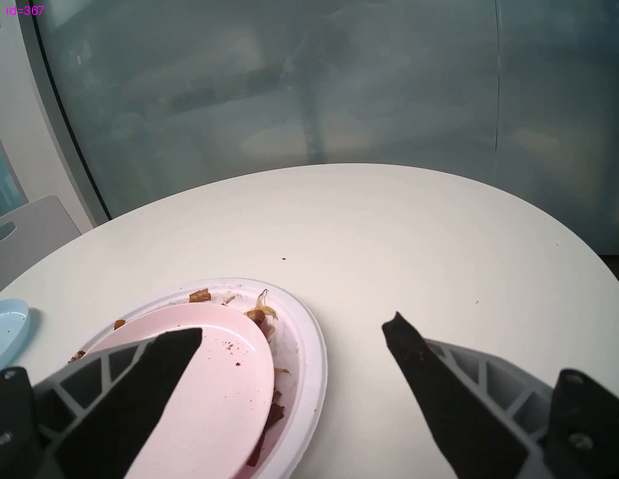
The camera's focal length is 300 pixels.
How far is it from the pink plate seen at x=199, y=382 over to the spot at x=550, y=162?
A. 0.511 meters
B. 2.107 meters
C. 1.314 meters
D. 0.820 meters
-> D.
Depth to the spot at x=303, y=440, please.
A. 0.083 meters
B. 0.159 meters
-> B.
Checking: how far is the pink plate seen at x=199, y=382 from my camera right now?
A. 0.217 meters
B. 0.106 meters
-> A.
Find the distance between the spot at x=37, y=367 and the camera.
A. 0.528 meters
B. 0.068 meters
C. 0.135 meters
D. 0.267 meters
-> D.
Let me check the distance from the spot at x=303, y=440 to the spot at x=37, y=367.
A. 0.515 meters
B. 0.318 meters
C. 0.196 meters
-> B.
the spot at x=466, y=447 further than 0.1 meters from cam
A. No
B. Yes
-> A.
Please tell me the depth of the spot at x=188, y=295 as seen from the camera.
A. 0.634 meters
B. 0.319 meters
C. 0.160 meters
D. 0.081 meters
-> B.
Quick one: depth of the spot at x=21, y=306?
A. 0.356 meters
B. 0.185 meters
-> A.
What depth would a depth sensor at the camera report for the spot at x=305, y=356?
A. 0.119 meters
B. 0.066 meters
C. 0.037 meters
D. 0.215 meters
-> D.
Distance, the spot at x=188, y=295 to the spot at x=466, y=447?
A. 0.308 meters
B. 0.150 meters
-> A.
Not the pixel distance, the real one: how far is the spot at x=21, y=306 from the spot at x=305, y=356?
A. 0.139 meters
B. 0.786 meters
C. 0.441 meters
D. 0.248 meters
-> C.
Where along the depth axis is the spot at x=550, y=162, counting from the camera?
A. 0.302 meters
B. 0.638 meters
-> B.
